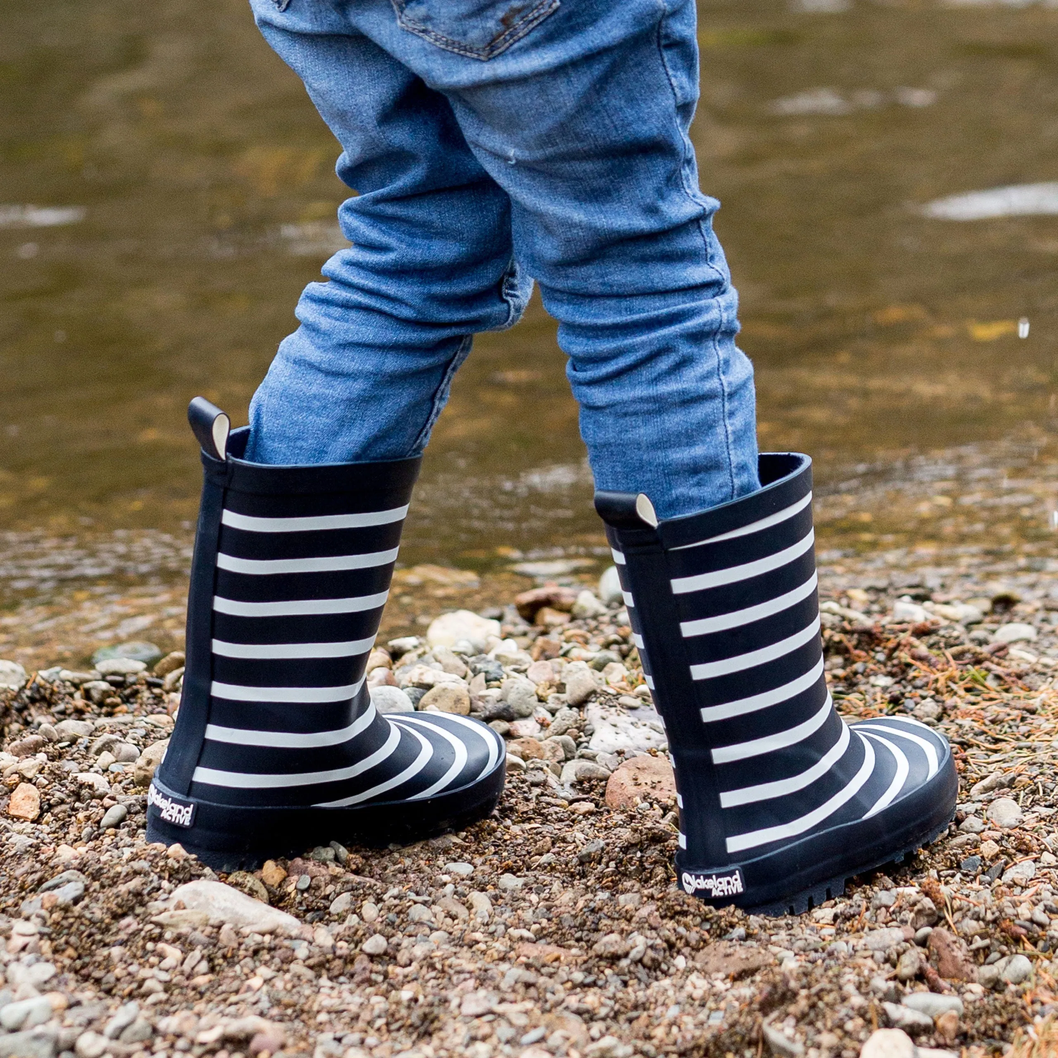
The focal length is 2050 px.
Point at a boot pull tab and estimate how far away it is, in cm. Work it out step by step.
Pixel: (210, 426)
Endpoints: (196, 397), (223, 459)
Size in pixels = √((223 − 196)² + (459 − 397)²) = 68 px
True size ≈ 3.3 cm
Distance = focal length × true size ÷ size in pixels = 2050 × 3.3 ÷ 68 = 99.5 cm
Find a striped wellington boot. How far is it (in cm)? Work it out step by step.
Pixel: (303, 671)
Endpoints: (246, 430), (325, 842)
Size in pixels = √((325 − 246)² + (842 − 430)²) = 420 px
True size ≈ 20.8 cm
Distance = focal length × true size ÷ size in pixels = 2050 × 20.8 ÷ 420 = 101.5 cm
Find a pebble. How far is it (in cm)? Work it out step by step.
Pixel: (232, 907)
Endpoints: (175, 889), (299, 928)
Size in pixels = √((299 − 175)² + (928 − 889)²) = 130 px
True size ≈ 6.2 cm
Distance = focal length × true size ÷ size in pixels = 2050 × 6.2 ÷ 130 = 97.8 cm
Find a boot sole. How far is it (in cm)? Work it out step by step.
Pixel: (318, 824)
Endpoints: (146, 837), (499, 802)
Size in pixels = √((499 − 146)² + (837 − 802)²) = 355 px
True size ≈ 17.9 cm
Distance = focal length × true size ÷ size in pixels = 2050 × 17.9 ÷ 355 = 103.4 cm
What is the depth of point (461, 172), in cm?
97.7
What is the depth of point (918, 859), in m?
1.023
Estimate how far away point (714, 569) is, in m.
0.948
